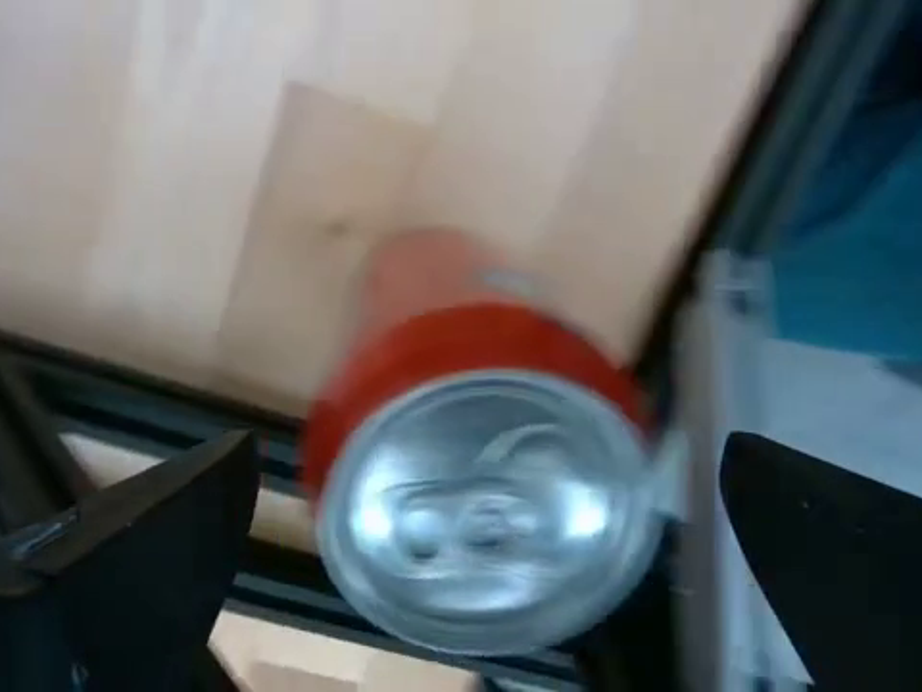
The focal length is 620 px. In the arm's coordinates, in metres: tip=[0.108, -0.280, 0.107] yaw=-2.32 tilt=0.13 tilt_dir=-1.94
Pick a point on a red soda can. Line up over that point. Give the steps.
Red soda can: pixel (485, 508)
Spot straight below the gripper: (467, 454)
Gap right in the image: about 0.004 m
Gap up in the image: about -0.011 m
Image right, in the arm's axes = (cos(yaw), sin(yaw)) = (cos(-2.32), sin(-2.32)) = (-0.681, -0.732)
Image up, in the arm's axes = (-sin(yaw), cos(yaw)) = (0.732, -0.681)
Move = gap right * image right + gap up * image up = 0.004 * (-0.681, -0.732) + (-0.011) * (0.732, -0.681) = (-0.011, 0.005) m
Goal = tip + move = (0.108, -0.280) + (-0.011, 0.005) = (0.097, -0.275) m
Length of the move = sqrt((-0.011)^2 + 0.005^2) = 0.012 m
Lined up already (within 0.02 m)? 0.012 < 0.02, so yes
